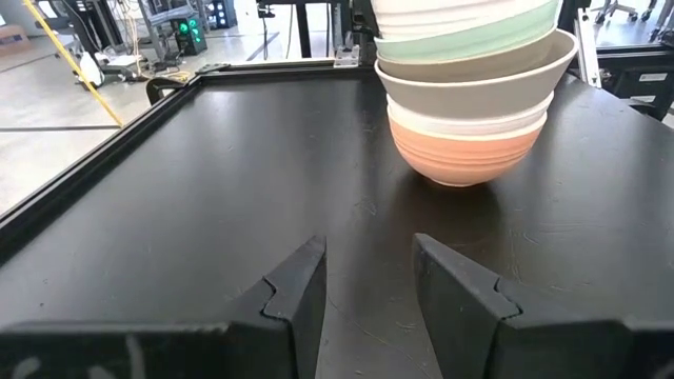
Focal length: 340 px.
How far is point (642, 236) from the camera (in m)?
0.287
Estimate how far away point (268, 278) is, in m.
0.075
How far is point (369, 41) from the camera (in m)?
0.683
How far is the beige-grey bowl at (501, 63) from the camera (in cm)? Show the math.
True size ≈ 12.1 cm
Edges: (387, 73), (549, 49)
Apparent size = sqrt((549 - 387)^2 + (73 - 49)^2) = 164 px
Depth = focal length * true size / apparent size = 340 * 12.1 / 164 = 25.1 cm
